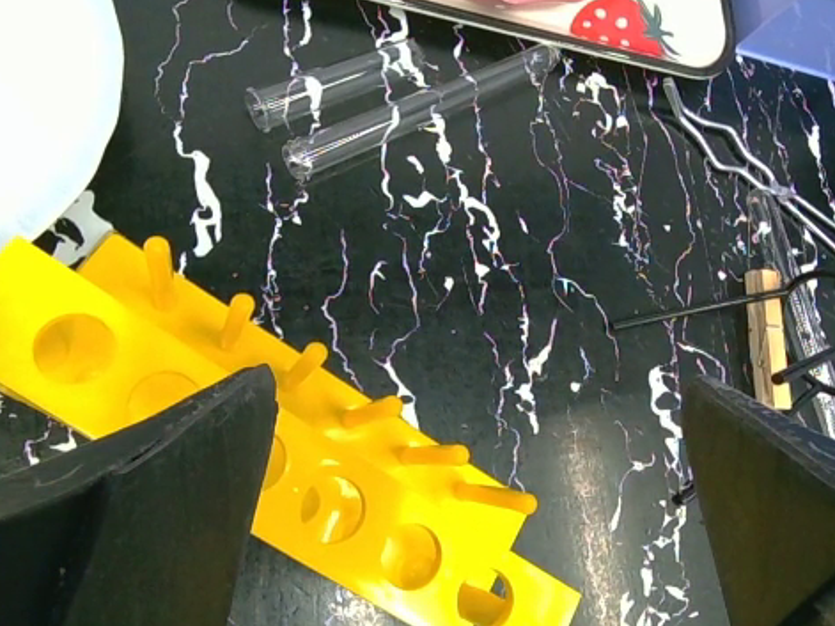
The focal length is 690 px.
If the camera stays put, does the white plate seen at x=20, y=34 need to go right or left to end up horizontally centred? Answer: right
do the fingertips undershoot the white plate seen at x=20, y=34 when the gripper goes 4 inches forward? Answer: yep
